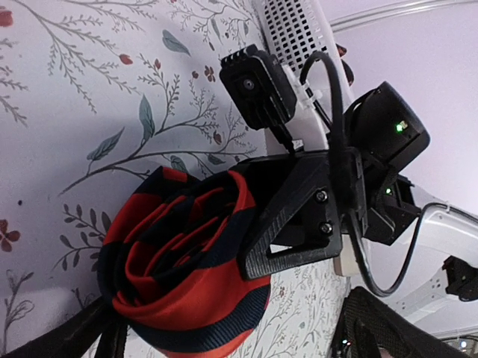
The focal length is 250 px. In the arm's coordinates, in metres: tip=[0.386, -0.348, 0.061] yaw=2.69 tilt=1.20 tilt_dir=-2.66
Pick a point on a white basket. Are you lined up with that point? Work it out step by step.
White basket: pixel (296, 26)
Going straight down, the gripper lands at: (236, 304)
Gap right in the picture ≈ 0.135 m
Gap up in the picture ≈ 0.338 m
Picture right, in the arm's axes = (cos(yaw), sin(yaw)) = (cos(2.69), sin(2.69)) = (-0.900, 0.436)
Picture up, in the arm's axes = (-sin(yaw), cos(yaw)) = (-0.436, -0.900)
Move = gap right × picture right + gap up × picture up = 0.135 × (-0.900, 0.436) + 0.338 × (-0.436, -0.900) = (-0.269, -0.245) m
Goal = tip + move = (0.386, -0.348) + (-0.269, -0.245) = (0.117, -0.593) m
Distance to move = √((-0.269)² + (-0.245)²) = 0.364 m
Lined up (within 0.02 m)? 0.364 ≥ 0.02, so no
